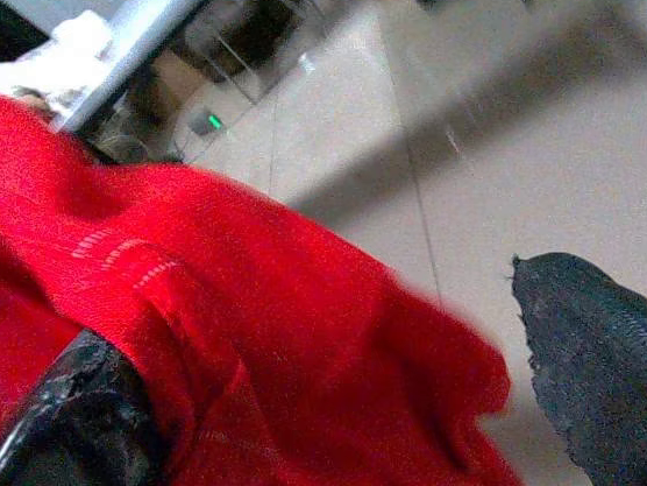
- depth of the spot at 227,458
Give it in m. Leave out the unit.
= 0.07
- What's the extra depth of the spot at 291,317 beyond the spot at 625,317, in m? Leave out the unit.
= 0.02
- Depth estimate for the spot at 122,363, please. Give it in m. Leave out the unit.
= 0.07
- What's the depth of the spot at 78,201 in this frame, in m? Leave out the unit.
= 0.09
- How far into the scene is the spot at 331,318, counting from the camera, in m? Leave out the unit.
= 0.09
